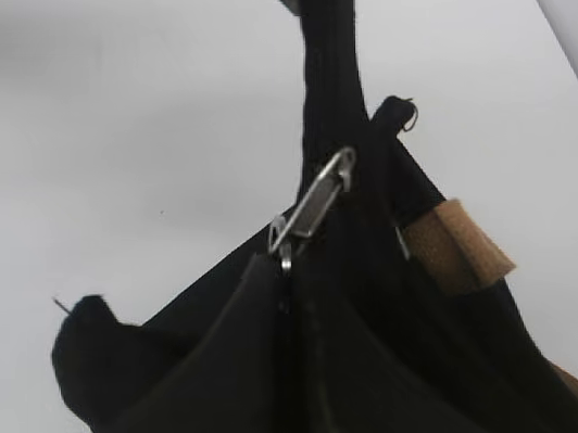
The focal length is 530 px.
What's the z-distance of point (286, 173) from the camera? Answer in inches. 13.6 in
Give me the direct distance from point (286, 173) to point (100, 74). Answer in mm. 137 mm
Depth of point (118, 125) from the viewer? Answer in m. 0.336 m
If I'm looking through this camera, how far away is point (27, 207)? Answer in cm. 30.9 cm
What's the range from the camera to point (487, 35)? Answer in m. 0.420 m
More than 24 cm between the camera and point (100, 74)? yes
